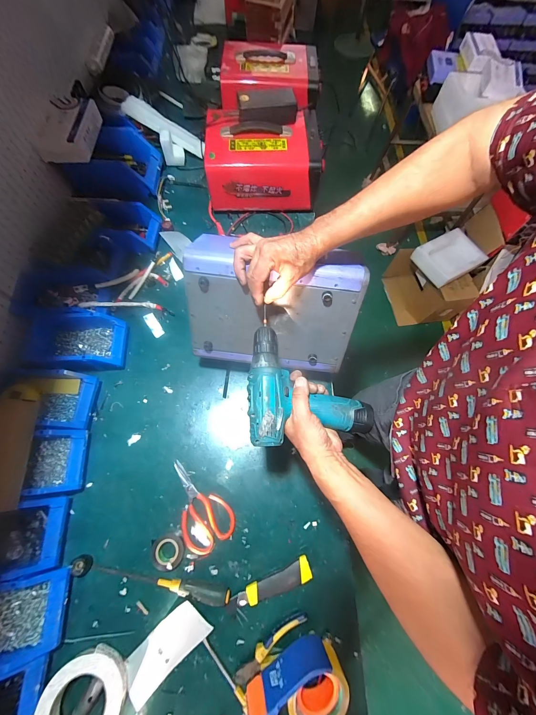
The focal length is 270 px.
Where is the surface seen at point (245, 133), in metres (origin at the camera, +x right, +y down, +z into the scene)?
(-0.058, -0.577, 0.692)

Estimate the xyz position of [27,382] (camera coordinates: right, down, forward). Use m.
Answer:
(-0.500, 0.052, 0.559)

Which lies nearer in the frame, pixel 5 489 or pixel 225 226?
pixel 5 489

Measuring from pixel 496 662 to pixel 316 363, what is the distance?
43.1 cm

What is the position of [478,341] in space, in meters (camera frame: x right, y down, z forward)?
(0.187, -0.014, 0.239)

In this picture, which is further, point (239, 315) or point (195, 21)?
point (195, 21)

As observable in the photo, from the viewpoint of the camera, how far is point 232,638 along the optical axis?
1.575 feet

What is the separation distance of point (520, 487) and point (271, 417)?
10.41 inches

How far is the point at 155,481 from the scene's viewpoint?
0.566 meters

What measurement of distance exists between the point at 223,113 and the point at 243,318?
59.2cm

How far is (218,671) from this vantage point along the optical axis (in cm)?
46.5

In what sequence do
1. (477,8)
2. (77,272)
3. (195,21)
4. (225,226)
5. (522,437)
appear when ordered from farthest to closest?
(477,8)
(195,21)
(225,226)
(77,272)
(522,437)

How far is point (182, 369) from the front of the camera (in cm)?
65.2

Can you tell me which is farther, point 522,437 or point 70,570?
point 70,570

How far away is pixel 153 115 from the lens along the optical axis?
809 mm

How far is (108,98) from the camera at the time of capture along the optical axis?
0.820m

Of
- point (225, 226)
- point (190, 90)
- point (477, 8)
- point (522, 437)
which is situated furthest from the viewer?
point (477, 8)

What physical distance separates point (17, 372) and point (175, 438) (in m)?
0.342

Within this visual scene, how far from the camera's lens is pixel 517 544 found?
0.175 m

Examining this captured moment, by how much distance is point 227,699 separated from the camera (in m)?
0.455

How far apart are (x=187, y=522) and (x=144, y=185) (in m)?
0.879

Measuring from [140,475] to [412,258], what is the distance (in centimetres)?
155.3

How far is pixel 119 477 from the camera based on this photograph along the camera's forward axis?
0.567 meters
